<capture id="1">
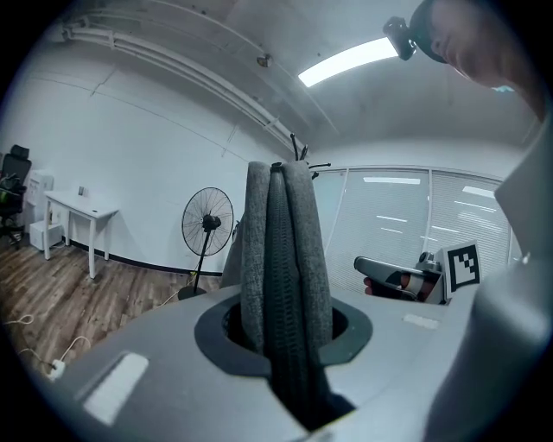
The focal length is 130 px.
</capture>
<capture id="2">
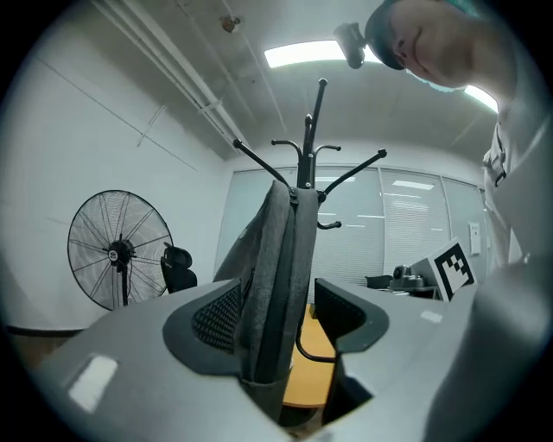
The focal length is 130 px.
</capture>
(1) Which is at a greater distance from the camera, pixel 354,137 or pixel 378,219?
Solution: Pixel 354,137
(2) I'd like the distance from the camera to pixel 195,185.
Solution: 1.52 meters
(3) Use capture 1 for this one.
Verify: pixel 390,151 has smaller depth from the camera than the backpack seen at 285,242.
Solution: No
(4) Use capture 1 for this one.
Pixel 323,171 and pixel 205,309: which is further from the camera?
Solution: Pixel 323,171
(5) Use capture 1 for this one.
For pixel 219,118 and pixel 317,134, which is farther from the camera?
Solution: Pixel 317,134
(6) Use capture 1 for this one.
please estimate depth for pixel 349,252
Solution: 1.34 meters
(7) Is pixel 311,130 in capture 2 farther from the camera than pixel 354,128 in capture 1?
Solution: No
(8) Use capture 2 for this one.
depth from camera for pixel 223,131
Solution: 1.43 meters
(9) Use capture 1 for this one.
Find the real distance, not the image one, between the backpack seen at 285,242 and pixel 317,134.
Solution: 2.70 meters
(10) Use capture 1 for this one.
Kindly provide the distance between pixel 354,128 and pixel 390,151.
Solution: 0.73 meters
